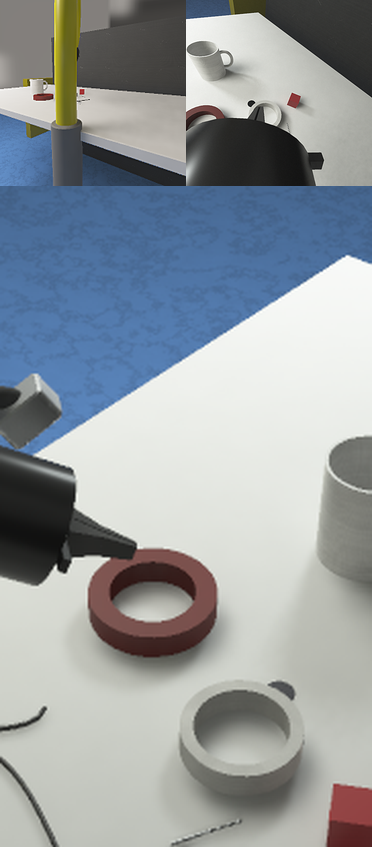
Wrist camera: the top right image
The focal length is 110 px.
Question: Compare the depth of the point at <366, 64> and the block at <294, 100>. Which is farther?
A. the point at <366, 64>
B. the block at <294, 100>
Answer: A.

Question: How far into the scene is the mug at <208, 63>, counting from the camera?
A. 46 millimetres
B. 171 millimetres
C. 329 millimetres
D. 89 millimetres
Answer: C.

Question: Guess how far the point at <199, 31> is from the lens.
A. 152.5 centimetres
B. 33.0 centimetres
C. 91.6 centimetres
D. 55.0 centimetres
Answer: D.

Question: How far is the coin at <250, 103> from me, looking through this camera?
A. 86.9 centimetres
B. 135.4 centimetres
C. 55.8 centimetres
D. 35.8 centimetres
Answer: D.

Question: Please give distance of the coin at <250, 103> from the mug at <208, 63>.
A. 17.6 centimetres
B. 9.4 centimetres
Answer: A.

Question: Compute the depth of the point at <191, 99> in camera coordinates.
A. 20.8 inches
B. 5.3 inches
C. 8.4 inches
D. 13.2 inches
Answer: D.

